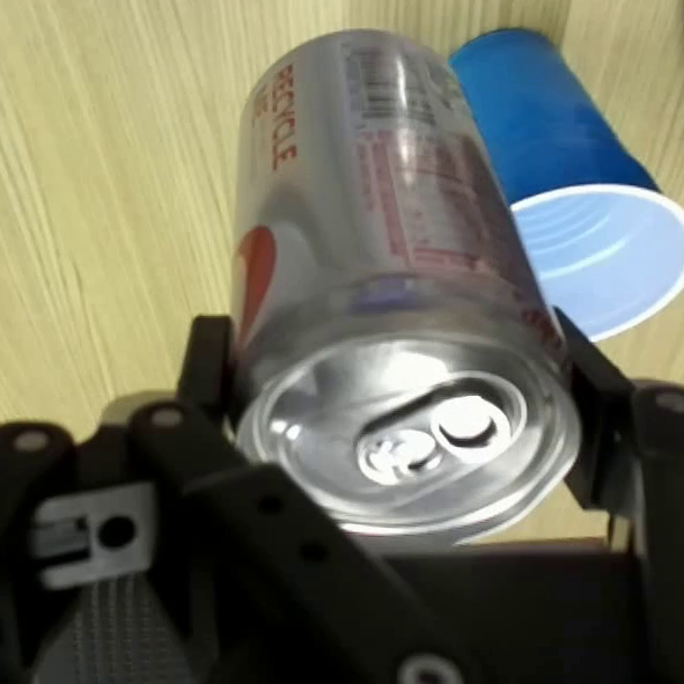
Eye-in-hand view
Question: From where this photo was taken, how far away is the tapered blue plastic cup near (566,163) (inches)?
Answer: 11.4

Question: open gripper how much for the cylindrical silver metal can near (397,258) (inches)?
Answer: 2.0

